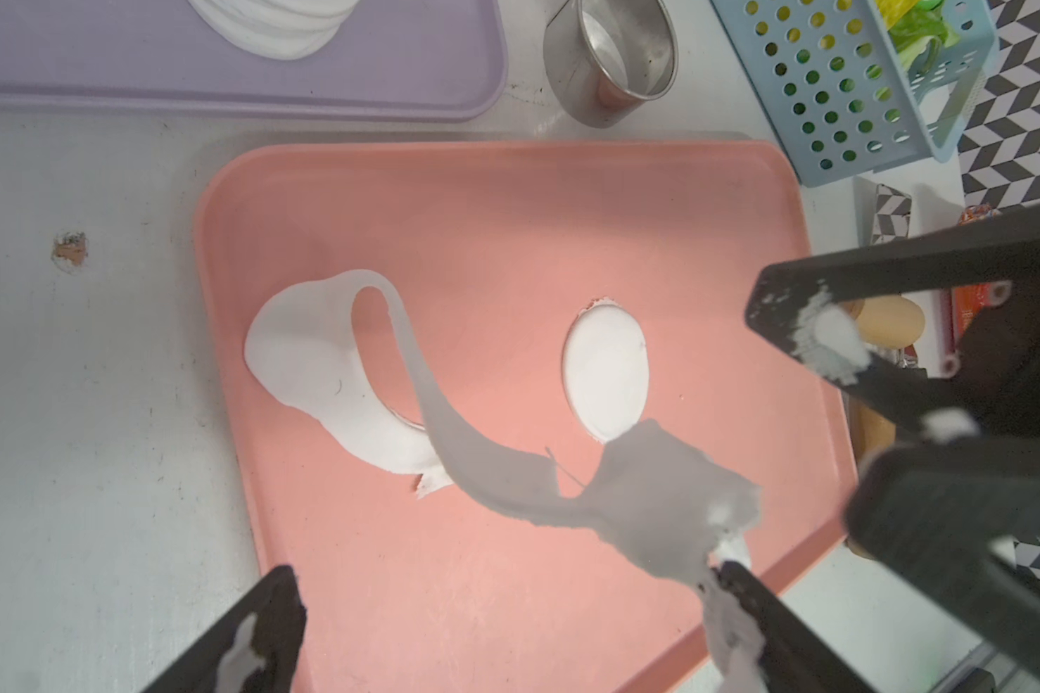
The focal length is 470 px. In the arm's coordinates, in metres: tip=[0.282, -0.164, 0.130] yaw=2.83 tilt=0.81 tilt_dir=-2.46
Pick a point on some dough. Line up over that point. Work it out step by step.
Dough: pixel (309, 359)
Where the gripper would land: (333, 474)
Gap right in the image ≈ -0.013 m
Gap up in the image ≈ 0.043 m
Image right, in the arm's axes = (cos(yaw), sin(yaw)) = (cos(2.83), sin(2.83)) = (-0.952, 0.307)
Image up, in the arm's axes = (-sin(yaw), cos(yaw)) = (-0.307, -0.952)
Move = gap right * image right + gap up * image up = -0.013 * (-0.952, 0.307) + 0.043 * (-0.307, -0.952) = (-0.001, -0.045) m
New position = tip + move = (0.282, -0.164) + (-0.001, -0.045) = (0.281, -0.209) m
Distance to move = sqrt((-0.001)^2 + (-0.045)^2) = 0.045 m
Already lined up (within 0.02 m)? 0.045 >= 0.02, so no
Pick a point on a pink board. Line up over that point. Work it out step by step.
Pink board: pixel (499, 220)
Where the gripper would land: (333, 474)
Gap right in the image ≈ 0.079 m
Gap up in the image ≈ 0.113 m
Image right, in the arm's axes = (cos(yaw), sin(yaw)) = (cos(2.83), sin(2.83)) = (-0.952, 0.307)
Image up, in the arm's axes = (-sin(yaw), cos(yaw)) = (-0.307, -0.952)
Move = gap right * image right + gap up * image up = 0.079 * (-0.952, 0.307) + 0.113 * (-0.307, -0.952) = (-0.110, -0.083) m
New position = tip + move = (0.282, -0.164) + (-0.110, -0.083) = (0.172, -0.247) m
Distance to move = sqrt((-0.110)^2 + (-0.083)^2) = 0.138 m
Already lined up (within 0.02 m)? 0.138 >= 0.02, so no
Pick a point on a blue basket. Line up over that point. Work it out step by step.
Blue basket: pixel (822, 72)
Where the gripper would land: (333, 474)
Gap right in the image ≈ 0.309 m
Gap up in the image ≈ 0.235 m
Image right, in the arm's axes = (cos(yaw), sin(yaw)) = (cos(2.83), sin(2.83)) = (-0.952, 0.307)
Image up, in the arm's axes = (-sin(yaw), cos(yaw)) = (-0.307, -0.952)
Move = gap right * image right + gap up * image up = 0.309 * (-0.952, 0.307) + 0.235 * (-0.307, -0.952) = (-0.366, -0.129) m
New position = tip + move = (0.282, -0.164) + (-0.366, -0.129) = (-0.084, -0.293) m
Distance to move = sqrt((-0.366)^2 + (-0.129)^2) = 0.388 m
Already lined up (within 0.02 m)? 0.388 >= 0.02, so no
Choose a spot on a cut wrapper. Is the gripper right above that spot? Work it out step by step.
Cut wrapper: pixel (605, 371)
Where the gripper would land: (333, 474)
Gap right in the image ≈ 0.147 m
Gap up in the image ≈ 0.041 m
Image right, in the arm's axes = (cos(yaw), sin(yaw)) = (cos(2.83), sin(2.83)) = (-0.952, 0.307)
Image up, in the arm's axes = (-sin(yaw), cos(yaw)) = (-0.307, -0.952)
Move = gap right * image right + gap up * image up = 0.147 * (-0.952, 0.307) + 0.041 * (-0.307, -0.952) = (-0.153, 0.006) m
New position = tip + move = (0.282, -0.164) + (-0.153, 0.006) = (0.129, -0.158) m
Distance to move = sqrt((-0.153)^2 + 0.006^2) = 0.153 m
Lined up (within 0.02 m)? 0.153 >= 0.02, so no
